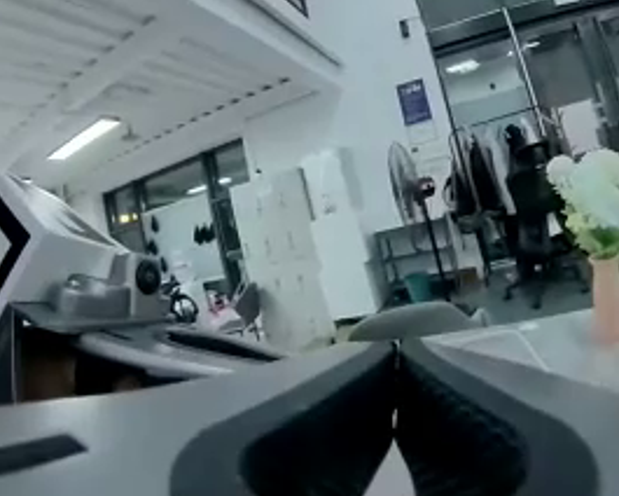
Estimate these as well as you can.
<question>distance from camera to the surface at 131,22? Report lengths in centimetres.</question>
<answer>212.2</answer>
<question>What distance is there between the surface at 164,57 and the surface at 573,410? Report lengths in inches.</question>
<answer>131.0</answer>
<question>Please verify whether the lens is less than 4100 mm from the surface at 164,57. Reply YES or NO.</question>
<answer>YES</answer>
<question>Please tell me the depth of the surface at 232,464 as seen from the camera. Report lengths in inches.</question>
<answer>2.3</answer>
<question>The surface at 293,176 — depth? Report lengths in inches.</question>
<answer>138.2</answer>
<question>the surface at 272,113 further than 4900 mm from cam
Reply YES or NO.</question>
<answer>NO</answer>
